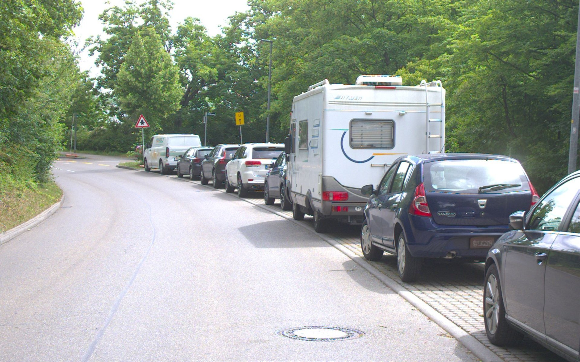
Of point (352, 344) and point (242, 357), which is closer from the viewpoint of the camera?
point (242, 357)

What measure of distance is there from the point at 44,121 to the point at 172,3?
43.9 m

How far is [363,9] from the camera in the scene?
4310 centimetres

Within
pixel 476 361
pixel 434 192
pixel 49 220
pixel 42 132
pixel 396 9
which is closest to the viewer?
pixel 476 361

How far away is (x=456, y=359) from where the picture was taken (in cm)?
789

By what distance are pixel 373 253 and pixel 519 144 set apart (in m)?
11.2

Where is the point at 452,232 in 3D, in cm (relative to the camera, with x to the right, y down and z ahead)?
(187, 62, 1174)

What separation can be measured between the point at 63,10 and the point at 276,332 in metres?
15.8

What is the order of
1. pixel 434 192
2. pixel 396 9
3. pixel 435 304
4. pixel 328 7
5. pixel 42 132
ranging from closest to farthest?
pixel 435 304
pixel 434 192
pixel 42 132
pixel 396 9
pixel 328 7

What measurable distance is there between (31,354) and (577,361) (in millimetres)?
4135

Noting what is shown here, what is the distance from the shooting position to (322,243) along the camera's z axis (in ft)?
60.1

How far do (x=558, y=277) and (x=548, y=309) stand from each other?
26 cm

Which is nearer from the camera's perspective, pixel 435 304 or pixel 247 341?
pixel 247 341

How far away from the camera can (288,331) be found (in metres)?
9.23

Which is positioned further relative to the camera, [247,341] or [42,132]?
[42,132]

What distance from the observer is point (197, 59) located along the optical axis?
7482 cm

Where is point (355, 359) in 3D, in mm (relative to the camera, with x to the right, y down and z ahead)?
(517, 1393, 7954)

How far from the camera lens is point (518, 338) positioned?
25.6 ft

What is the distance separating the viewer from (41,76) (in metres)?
27.0

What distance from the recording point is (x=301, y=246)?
57.9 feet

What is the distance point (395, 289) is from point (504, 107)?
54.5ft

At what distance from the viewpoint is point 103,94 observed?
76242 mm

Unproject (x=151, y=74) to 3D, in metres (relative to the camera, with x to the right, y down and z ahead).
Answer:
(-7.56, -5.65, 57.41)
